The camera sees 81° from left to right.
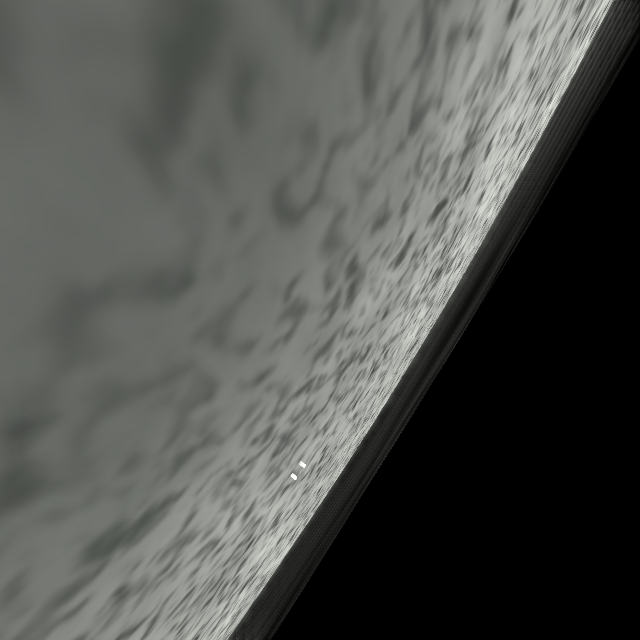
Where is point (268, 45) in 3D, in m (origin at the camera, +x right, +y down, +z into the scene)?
(-0.017, -0.092, 0.124)

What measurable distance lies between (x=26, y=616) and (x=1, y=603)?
0.03m

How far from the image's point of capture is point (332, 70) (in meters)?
0.16

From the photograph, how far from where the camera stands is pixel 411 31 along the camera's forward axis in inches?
7.55

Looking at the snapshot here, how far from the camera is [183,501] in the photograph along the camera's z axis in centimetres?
25.5

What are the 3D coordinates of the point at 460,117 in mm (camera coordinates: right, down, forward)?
(124, -178, 327)

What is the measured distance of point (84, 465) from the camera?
0.507ft

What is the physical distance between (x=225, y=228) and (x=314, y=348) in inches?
7.13

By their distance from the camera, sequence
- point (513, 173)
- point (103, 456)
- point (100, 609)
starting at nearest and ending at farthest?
point (103, 456), point (100, 609), point (513, 173)

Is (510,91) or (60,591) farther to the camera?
(510,91)

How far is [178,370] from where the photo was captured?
0.573 ft

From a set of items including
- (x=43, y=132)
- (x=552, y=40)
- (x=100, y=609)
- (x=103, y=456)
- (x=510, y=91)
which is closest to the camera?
(x=43, y=132)

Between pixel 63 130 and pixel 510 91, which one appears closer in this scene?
pixel 63 130

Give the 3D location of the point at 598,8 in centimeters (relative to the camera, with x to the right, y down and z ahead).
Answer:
(48.0, -53.7, 64.0)

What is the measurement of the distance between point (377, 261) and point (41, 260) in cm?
27.5

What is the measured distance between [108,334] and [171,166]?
0.202 feet

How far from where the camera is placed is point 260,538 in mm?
554

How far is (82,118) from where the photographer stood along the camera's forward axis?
91 millimetres

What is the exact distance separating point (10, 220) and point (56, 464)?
9.8 cm

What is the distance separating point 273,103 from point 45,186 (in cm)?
8.4

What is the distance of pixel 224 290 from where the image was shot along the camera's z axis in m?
0.17

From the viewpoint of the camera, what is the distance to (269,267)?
194mm

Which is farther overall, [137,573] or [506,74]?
[506,74]
